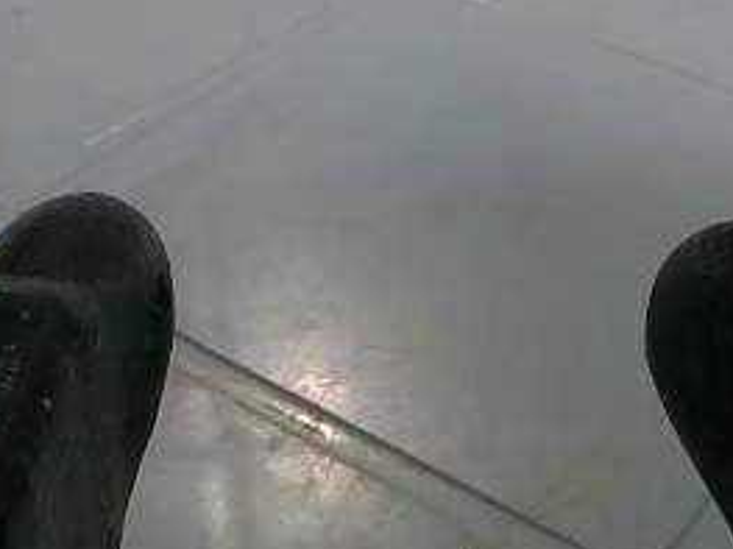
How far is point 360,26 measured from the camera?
0.707ft

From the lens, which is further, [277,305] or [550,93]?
[550,93]

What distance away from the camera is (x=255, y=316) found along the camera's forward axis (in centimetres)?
15.8

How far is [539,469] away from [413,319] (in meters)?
0.029

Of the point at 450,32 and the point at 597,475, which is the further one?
the point at 450,32

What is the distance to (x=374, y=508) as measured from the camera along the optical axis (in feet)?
0.450

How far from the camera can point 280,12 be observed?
0.712 feet

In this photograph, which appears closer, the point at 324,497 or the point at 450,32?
the point at 324,497

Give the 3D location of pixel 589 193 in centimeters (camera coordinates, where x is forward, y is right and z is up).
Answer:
(18.3, 3.6, 1.3)

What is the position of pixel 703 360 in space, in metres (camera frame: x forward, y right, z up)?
(0.097, 0.028, -0.007)

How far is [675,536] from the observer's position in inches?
5.43

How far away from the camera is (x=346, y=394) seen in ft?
0.491

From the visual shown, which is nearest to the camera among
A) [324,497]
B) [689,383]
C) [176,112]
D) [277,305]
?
[689,383]

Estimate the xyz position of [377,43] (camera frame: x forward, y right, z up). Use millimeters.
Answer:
(212, 2, 44)

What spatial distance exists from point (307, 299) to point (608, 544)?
0.172 feet

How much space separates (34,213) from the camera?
0.329 feet

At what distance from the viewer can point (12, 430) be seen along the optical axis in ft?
0.218

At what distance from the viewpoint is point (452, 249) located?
172 millimetres

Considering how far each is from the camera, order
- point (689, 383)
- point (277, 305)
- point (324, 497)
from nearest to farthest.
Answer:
point (689, 383) → point (324, 497) → point (277, 305)

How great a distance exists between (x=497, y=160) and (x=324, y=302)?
1.76 inches

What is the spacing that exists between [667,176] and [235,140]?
71 mm

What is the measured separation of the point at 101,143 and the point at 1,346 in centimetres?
11.7

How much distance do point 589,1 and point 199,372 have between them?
0.408ft
